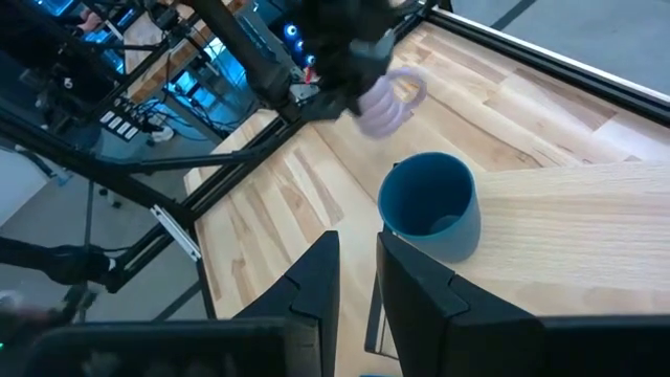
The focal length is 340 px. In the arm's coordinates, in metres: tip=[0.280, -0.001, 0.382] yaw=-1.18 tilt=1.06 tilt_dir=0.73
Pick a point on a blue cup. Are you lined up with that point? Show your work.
Blue cup: at (429, 207)
Going straight down, the gripper lands at: (516, 373)
Gap right in the picture ≈ -0.025 m
Gap up in the picture ≈ 0.135 m
Picture right, in the arm's axes = (cos(yaw), sin(yaw)) = (cos(-1.18), sin(-1.18)) = (0.381, -0.925)
Picture up, in the arm's axes = (-sin(yaw), cos(yaw)) = (0.925, 0.381)
Move = gap right × picture right + gap up × picture up = -0.025 × (0.381, -0.925) + 0.135 × (0.925, 0.381) = (0.115, 0.075) m
Target = tip + move = (0.280, -0.001) + (0.115, 0.075) = (0.395, 0.074) m
Length of the move = √(0.115² + 0.075²) = 0.137 m
Lined up (within 0.02 m)? 0.137 ≥ 0.02, so no
